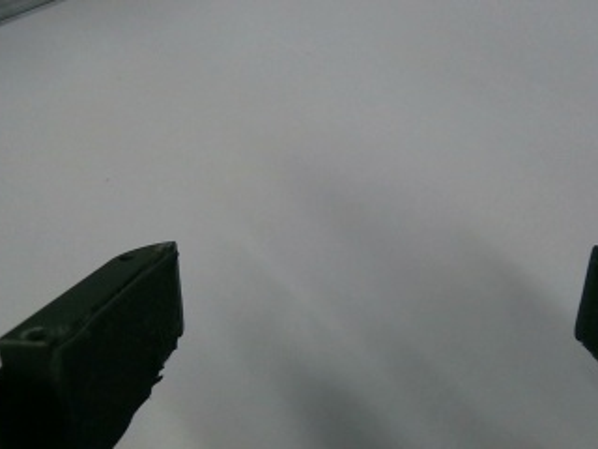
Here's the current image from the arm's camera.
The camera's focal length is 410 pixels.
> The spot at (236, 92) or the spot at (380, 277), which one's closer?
Of the spot at (380, 277) and the spot at (236, 92), the camera is closer to the spot at (380, 277).
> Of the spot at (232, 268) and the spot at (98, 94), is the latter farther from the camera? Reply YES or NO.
YES
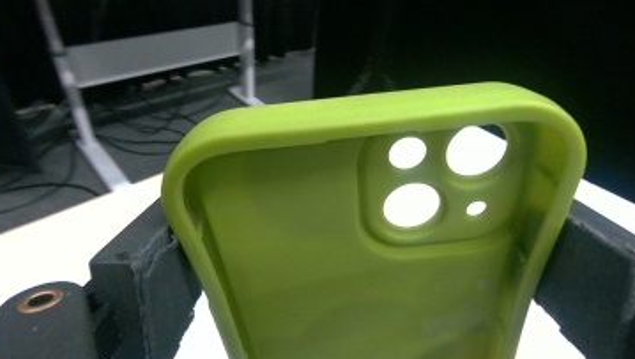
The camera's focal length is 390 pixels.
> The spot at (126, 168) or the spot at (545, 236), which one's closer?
Of the spot at (545, 236) and the spot at (126, 168), the camera is closer to the spot at (545, 236).
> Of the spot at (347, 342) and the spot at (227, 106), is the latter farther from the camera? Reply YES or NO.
YES
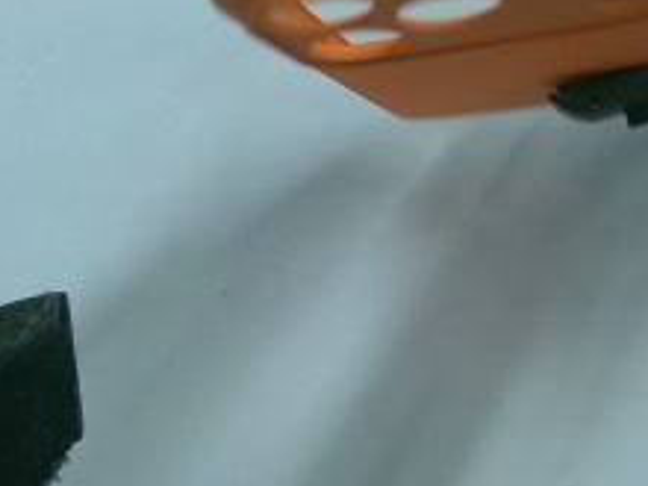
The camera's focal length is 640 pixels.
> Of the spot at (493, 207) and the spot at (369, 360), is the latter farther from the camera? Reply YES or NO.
NO
